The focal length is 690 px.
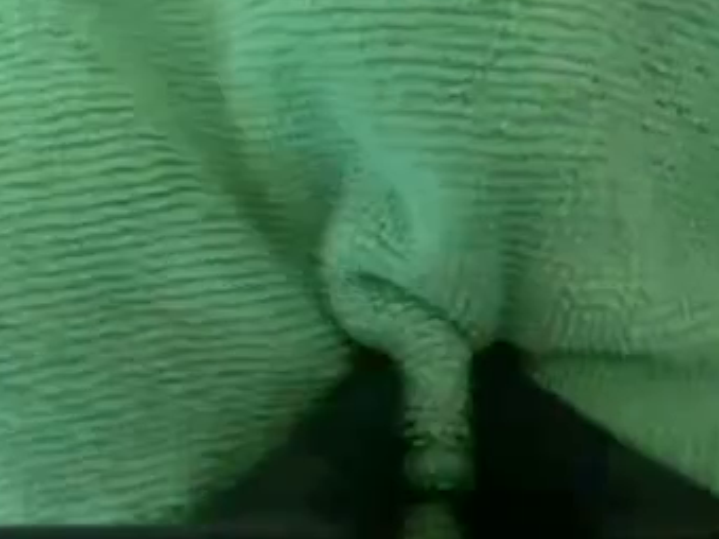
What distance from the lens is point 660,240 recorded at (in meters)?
0.09

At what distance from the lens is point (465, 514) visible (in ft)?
0.29

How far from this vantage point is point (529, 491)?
2.84 inches

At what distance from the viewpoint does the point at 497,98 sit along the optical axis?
84 mm

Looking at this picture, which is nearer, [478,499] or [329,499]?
[329,499]

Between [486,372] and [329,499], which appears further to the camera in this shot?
[486,372]

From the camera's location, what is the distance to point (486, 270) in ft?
0.29

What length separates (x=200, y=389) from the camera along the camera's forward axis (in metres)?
0.09

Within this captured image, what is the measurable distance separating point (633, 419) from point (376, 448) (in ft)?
0.12

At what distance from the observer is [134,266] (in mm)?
89

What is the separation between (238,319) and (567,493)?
46 mm

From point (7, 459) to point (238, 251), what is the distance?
41 mm

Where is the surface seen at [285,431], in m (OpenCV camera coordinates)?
(-0.010, 0.022, 0.094)

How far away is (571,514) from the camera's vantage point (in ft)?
0.20

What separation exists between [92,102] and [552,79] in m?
0.06

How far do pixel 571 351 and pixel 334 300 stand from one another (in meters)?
0.03

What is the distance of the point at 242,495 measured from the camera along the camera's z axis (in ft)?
0.20

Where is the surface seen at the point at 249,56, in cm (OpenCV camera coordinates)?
(-1.4, -2.8, 8.9)

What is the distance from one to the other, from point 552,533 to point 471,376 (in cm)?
2.8

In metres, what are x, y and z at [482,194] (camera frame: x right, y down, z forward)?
(0.015, -0.009, 0.086)
